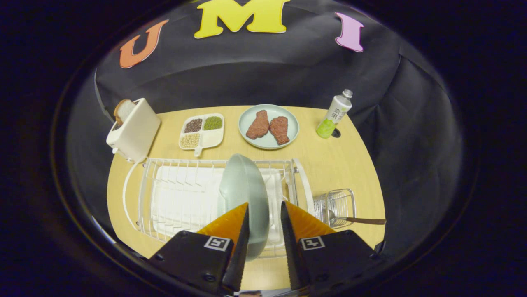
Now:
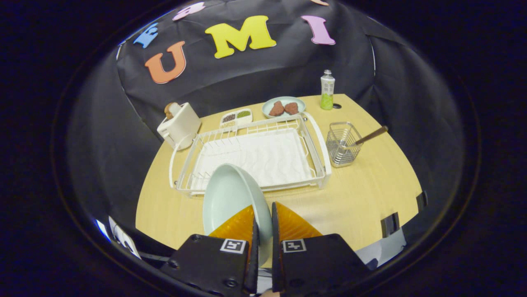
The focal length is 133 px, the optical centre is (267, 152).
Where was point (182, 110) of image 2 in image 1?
[133, 113]
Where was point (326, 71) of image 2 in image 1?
[345, 93]
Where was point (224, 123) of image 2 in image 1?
[185, 135]
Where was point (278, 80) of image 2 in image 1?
[270, 78]
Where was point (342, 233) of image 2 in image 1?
hidden
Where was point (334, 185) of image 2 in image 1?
hidden
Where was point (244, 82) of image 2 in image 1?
[224, 73]
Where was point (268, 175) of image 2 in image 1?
hidden
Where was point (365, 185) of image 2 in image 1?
hidden
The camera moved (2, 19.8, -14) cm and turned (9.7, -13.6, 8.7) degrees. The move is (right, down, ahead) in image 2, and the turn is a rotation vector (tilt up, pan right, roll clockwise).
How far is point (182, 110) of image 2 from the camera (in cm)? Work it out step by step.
Match in image 1: (133, 113)
Lens distortion: too large to triangulate
Estimated depth ~ 48.9 cm
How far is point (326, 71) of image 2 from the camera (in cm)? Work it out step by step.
Match in image 1: (345, 93)
Lens distortion: too large to triangulate
Estimated depth ~ 40.8 cm
